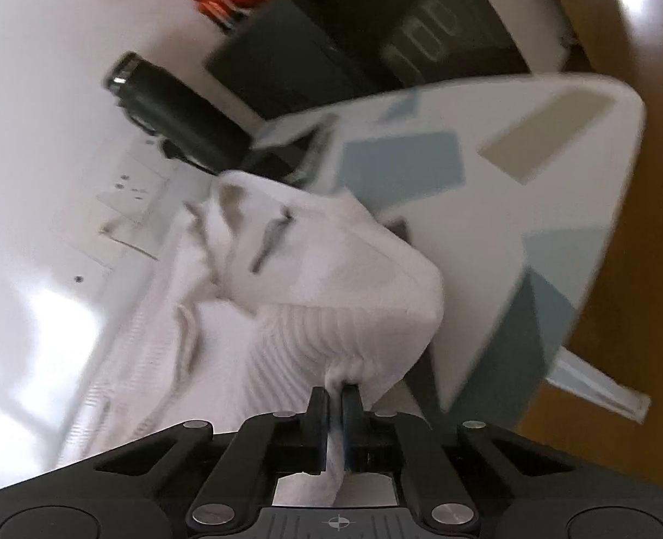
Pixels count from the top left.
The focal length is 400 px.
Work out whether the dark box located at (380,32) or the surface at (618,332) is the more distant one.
the surface at (618,332)
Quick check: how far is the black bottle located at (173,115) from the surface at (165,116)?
0.012 m
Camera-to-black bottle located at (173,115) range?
0.527 m
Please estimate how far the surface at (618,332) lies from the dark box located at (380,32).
0.773 m
